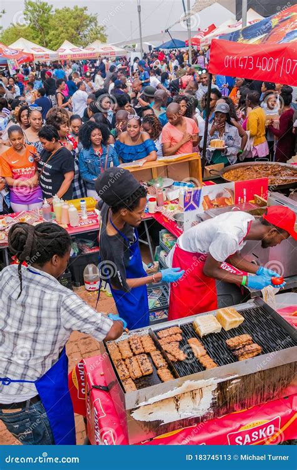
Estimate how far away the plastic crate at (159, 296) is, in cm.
432.4
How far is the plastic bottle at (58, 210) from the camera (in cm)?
518.4
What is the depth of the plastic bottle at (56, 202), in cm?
517.2
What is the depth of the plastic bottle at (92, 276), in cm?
548.4
